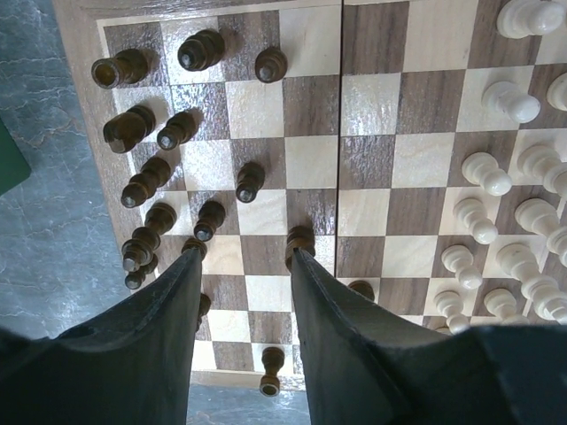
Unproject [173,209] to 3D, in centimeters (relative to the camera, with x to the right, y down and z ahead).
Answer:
(-6.8, -0.2, 23.1)

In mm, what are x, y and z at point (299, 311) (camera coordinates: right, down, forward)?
(5, 32, 124)

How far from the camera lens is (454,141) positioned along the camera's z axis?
0.670 ft

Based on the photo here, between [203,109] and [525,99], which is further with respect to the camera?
[203,109]

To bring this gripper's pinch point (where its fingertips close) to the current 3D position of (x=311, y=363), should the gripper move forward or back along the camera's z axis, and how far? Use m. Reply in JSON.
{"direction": "back", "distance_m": 0.043}

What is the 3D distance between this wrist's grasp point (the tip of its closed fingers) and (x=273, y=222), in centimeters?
8.4

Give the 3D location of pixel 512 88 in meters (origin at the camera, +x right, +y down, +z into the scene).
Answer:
(0.105, -0.057, 0.184)

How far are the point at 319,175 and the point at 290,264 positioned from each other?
59 mm

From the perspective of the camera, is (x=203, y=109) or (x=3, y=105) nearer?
(x=203, y=109)

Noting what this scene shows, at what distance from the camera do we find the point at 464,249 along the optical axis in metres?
0.230

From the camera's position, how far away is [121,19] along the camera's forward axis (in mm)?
183

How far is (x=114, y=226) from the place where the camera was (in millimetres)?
240

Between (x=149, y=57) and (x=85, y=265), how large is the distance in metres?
0.177

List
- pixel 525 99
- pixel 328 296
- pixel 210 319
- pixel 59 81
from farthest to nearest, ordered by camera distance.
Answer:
pixel 210 319
pixel 59 81
pixel 525 99
pixel 328 296

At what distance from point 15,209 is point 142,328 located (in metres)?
0.260

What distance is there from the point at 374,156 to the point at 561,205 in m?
0.106

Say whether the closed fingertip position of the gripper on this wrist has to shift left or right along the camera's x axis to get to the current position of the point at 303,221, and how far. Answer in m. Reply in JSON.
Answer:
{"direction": "right", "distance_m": 0.026}

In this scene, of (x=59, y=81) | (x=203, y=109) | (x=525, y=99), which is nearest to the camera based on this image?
(x=525, y=99)

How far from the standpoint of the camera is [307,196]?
222 mm

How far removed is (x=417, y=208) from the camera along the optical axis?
22.3cm

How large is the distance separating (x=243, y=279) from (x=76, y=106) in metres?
0.153

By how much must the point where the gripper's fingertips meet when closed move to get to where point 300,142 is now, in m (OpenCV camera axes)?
(0.024, -0.055, 0.059)

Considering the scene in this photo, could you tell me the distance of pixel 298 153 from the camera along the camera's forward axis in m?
0.211

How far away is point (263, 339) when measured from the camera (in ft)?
0.907

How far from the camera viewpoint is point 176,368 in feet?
0.317

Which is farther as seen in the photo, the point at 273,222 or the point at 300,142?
the point at 273,222

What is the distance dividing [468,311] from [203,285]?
17.3 cm
